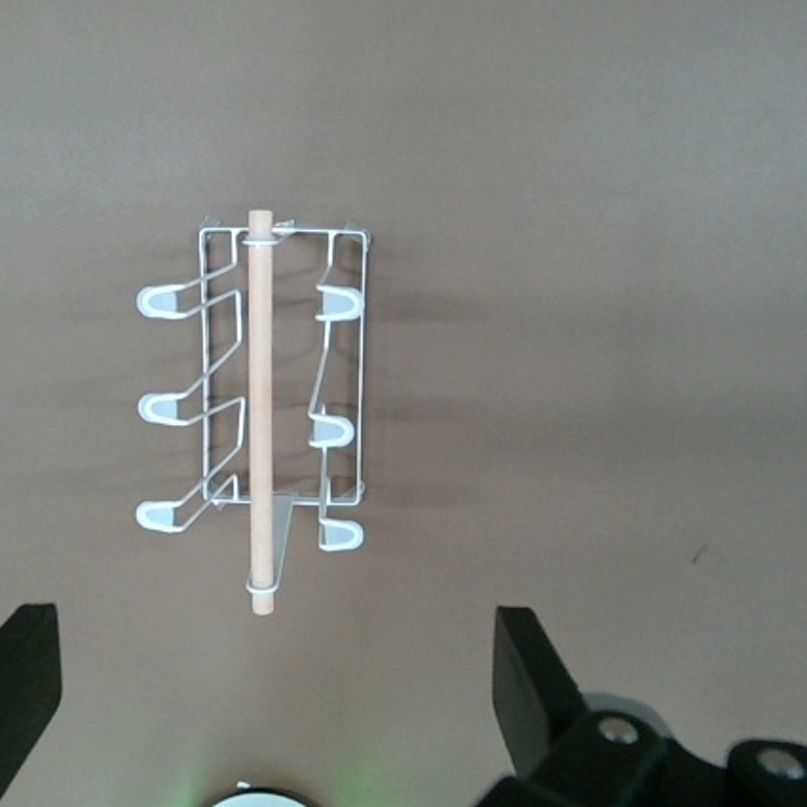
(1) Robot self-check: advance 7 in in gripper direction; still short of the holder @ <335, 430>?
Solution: yes
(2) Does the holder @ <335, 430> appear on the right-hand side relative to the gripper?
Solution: yes
